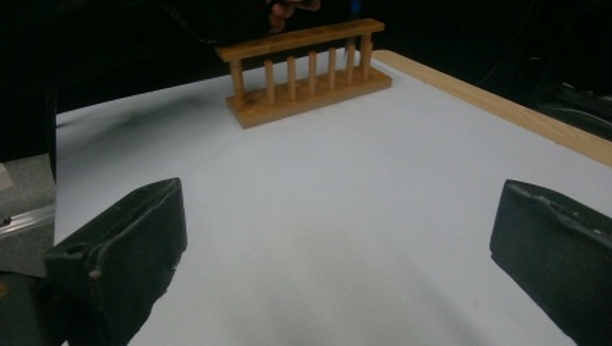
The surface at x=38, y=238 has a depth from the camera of 43.7in.
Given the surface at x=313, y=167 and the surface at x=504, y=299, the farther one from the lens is the surface at x=313, y=167.
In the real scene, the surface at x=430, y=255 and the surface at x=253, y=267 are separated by 5.5in, point to point.
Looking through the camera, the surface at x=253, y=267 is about 9.6in away.
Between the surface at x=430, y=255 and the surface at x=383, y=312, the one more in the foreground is the surface at x=383, y=312.
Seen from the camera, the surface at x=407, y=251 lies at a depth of 9.9in.
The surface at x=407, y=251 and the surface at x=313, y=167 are 5.2in apart.
